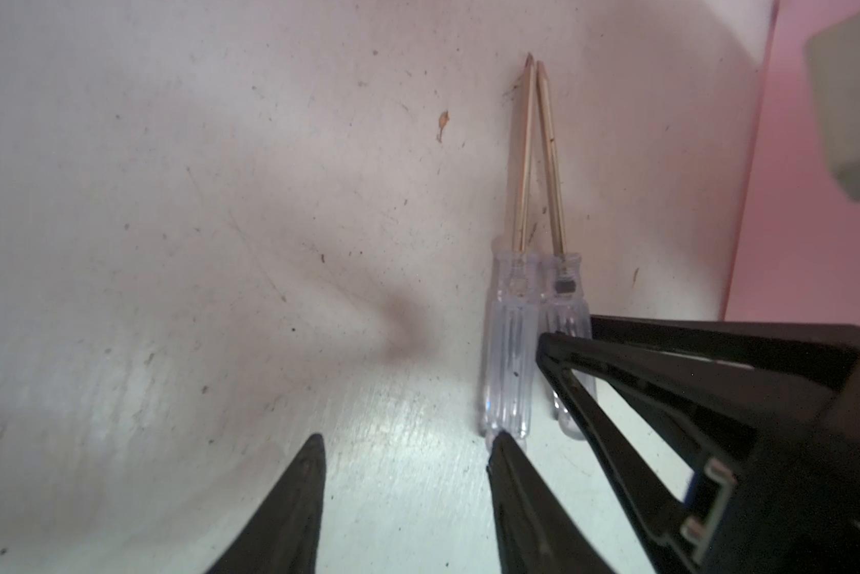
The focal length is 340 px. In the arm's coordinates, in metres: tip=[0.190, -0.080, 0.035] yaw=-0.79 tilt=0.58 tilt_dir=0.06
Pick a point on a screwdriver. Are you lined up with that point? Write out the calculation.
Screwdriver: pixel (564, 306)
Going straight down, the gripper lands at: (369, 412)
Error right in the picture ≈ 0.077 m
Error up in the picture ≈ 0.032 m
Picture right, in the arm's axes = (cos(yaw), sin(yaw)) = (cos(-0.79), sin(-0.79)) = (0.704, -0.710)
Picture up, in the arm's axes = (-sin(yaw), cos(yaw)) = (0.710, 0.704)
Move = error right * picture right + error up * picture up = 0.077 * (0.704, -0.710) + 0.032 * (0.710, 0.704) = (0.077, -0.032) m
New position = tip + move = (0.190, -0.080) + (0.077, -0.032) = (0.267, -0.112) m
Distance to move = sqrt(0.077^2 + (-0.032)^2) = 0.083 m
Lined up (within 0.02 m)? 0.083 >= 0.02, so no
